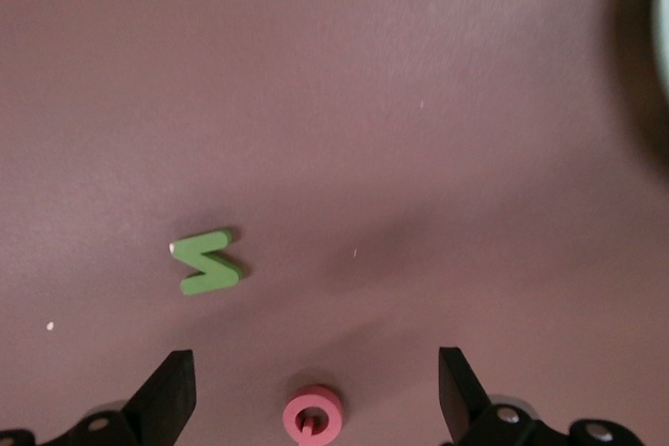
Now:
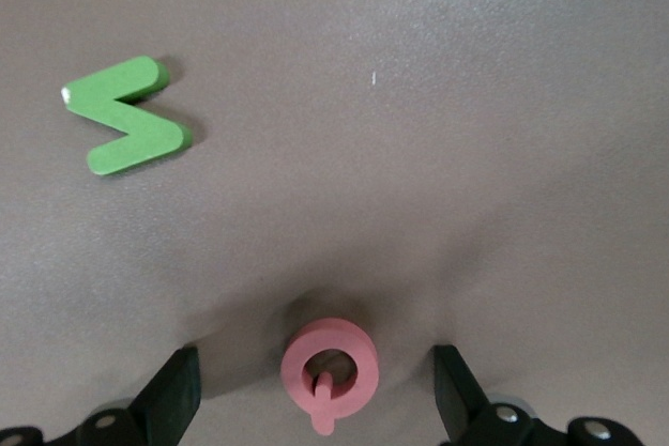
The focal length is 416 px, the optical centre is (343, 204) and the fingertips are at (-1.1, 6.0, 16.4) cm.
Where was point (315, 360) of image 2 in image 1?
[304, 412]
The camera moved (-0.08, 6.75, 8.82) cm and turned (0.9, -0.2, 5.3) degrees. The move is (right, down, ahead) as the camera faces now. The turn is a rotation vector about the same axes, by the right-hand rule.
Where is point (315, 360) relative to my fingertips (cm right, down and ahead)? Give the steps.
In image 1: (304, 412)
Lens distortion: small
Corrected for the turn = (304, 412) rotated by (-0.9, 0.2, -5.3) degrees = (325, 423)
Parallax in y = 423 − 360 = 63 px
Pixels from centre = 423 − 204 = 219 px
Depth = (focal length × move down − pixels from centre × move ahead) ÷ parallax = (416 × 6.75 − 219 × 8.82) ÷ 63 = (2808 − 1931.58) ÷ 63 = 876.42 ÷ 63 = 13.9 cm
Right of the camera = (x − centre x) × depth ÷ focal length = (315 − 343) × 13.9 ÷ 416 = -0.9 cm
Down from the camera = (y − centre y) × depth ÷ focal length = (360 − 204) × 13.9 ÷ 416 = 5.2 cm
From the fingertips = (right, down, depth) − fingertips = (-0.9, 5.2, 13.9) − (-1.1, 6.0, 16.4) = (0.2, -0.8, -2.5) cm
Between the fingers? yes
